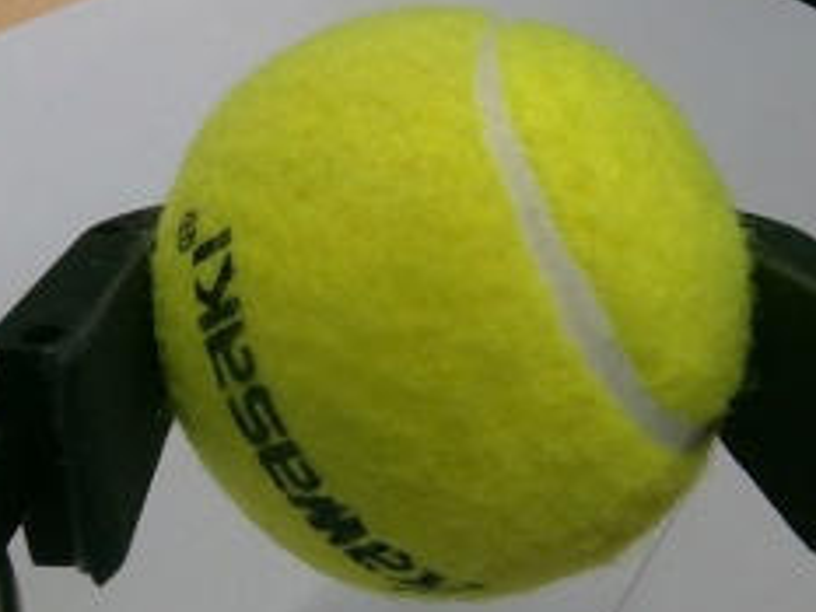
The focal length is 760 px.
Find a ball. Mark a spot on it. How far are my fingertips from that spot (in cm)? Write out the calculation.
Where the fingertips would meet: pixel (418, 292), depth ≈ 10.8 cm
Ball: pixel (450, 292), depth ≈ 5.5 cm
Forward = object depth − fingertip depth = 5.5 − 10.8 = -5.3 cm
Right of the fingertips ≈ 0.0 cm
Down from the fingertips ≈ 0.2 cm
Total distance = √(forward² + right² + down²) = √((-5.3)² + 0.0² + 0.2²) = 5.3 cm
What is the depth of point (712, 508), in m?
0.22
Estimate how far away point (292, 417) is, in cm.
6.0
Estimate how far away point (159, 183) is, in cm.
26.3
